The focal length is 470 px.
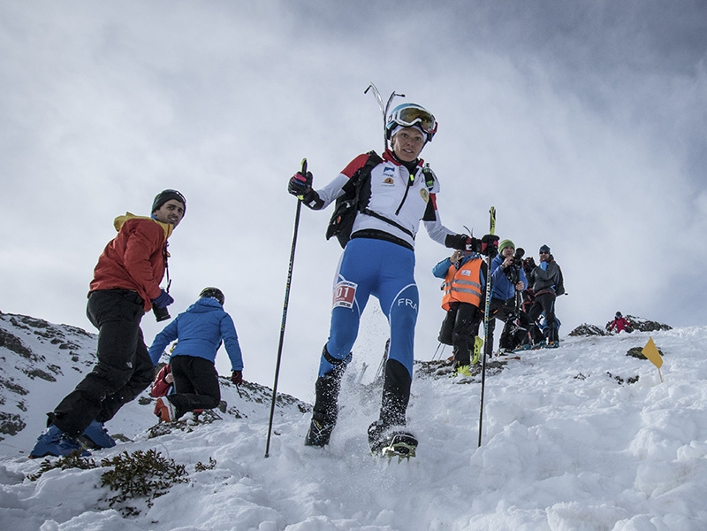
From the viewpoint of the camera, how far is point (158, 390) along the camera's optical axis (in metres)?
7.01

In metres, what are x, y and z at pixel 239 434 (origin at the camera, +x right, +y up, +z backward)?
(-1.08, -1.60, -4.48)

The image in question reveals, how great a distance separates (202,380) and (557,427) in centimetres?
448

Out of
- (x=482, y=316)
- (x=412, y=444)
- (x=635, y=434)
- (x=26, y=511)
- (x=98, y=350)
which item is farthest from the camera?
(x=482, y=316)

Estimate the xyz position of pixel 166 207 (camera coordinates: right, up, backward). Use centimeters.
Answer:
(-201, 62, -510)

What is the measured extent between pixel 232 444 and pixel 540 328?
10519 millimetres

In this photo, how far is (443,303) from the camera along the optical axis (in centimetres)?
911

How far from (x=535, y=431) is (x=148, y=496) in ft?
8.72

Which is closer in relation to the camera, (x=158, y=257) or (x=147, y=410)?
(x=158, y=257)

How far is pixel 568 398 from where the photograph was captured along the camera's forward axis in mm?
4876

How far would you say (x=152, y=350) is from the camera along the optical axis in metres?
6.35

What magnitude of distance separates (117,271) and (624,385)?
541cm

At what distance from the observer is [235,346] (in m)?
6.60

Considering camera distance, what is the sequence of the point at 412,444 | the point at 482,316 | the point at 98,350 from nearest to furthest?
1. the point at 412,444
2. the point at 98,350
3. the point at 482,316

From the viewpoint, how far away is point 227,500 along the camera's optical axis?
2576 mm

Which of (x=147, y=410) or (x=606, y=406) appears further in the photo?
(x=147, y=410)

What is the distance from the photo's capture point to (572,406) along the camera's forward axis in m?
4.50

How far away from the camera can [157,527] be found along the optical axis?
7.85ft

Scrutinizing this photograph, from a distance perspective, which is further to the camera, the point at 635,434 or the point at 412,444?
the point at 635,434

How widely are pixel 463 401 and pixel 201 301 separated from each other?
3.95 m

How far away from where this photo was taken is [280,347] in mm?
4008

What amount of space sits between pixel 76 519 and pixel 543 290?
33.9 feet

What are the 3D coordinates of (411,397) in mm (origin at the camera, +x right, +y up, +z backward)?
(808, -1836, -6528)
